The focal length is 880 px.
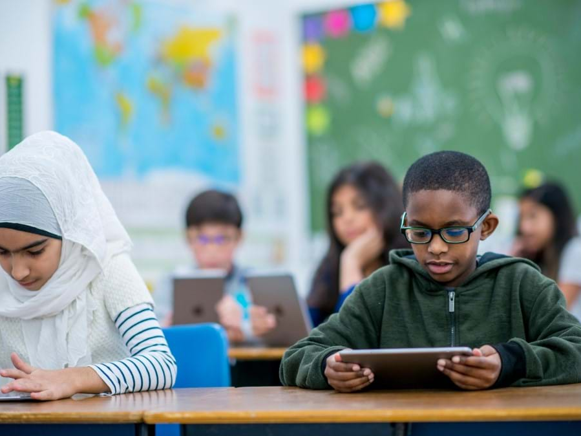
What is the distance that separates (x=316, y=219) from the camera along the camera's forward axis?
227 inches

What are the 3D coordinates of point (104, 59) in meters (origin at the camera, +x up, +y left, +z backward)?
(0.81, 0.96, -4.52)

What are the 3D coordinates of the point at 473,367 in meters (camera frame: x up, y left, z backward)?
(-0.26, -0.32, -1.56)

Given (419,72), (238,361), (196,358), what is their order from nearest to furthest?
(196,358) → (238,361) → (419,72)

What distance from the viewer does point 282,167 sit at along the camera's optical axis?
5.64 m

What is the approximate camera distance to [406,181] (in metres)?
1.94

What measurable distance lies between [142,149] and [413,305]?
9.97ft

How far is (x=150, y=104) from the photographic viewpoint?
4761 millimetres

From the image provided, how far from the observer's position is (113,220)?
81.8 inches

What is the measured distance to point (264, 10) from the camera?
5.54 m

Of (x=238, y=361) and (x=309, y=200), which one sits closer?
(x=238, y=361)

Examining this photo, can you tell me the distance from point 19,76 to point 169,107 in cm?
103

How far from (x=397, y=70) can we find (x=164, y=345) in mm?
3916

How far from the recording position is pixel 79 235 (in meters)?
1.96

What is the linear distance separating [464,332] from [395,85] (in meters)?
3.86

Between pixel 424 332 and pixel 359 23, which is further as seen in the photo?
pixel 359 23

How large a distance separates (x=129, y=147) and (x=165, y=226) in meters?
0.49

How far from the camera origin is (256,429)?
1450 mm

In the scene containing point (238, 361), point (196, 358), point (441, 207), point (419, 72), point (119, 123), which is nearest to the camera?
point (441, 207)

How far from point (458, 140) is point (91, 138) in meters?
2.21

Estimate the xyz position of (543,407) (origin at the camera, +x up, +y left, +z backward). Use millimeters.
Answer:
(-276, -370, -1284)

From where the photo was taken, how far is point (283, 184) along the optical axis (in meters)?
5.64

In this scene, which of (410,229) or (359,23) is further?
(359,23)
